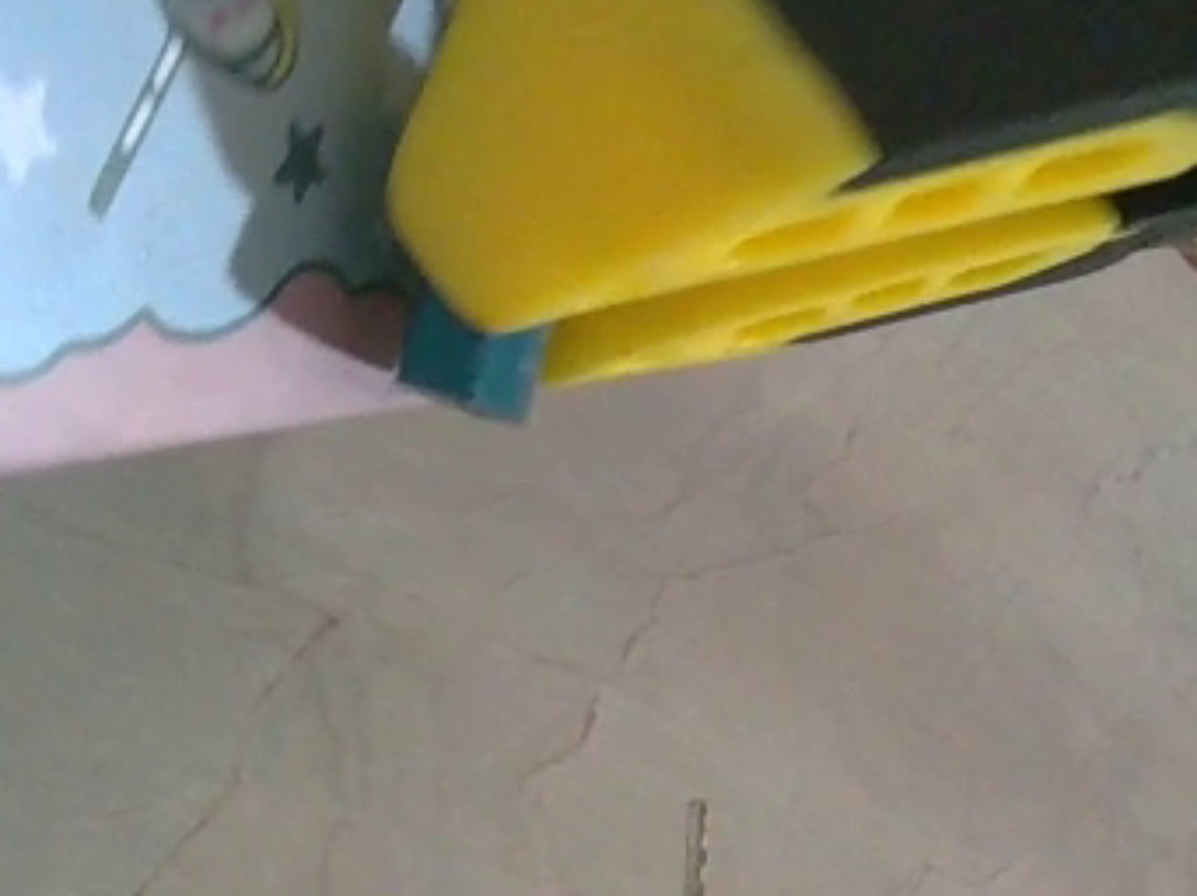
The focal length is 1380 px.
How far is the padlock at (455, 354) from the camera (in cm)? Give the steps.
True size ≈ 1.2 cm
Edge pixels: (403, 340), (537, 378)
Size in pixels = √((537 − 403)² + (378 − 340)²) = 139 px
Depth = focal length × true size / size in pixels = 1380 × 1.2 / 139 = 11.9 cm
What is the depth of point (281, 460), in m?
0.256
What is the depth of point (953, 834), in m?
0.317
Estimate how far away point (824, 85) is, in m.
0.091
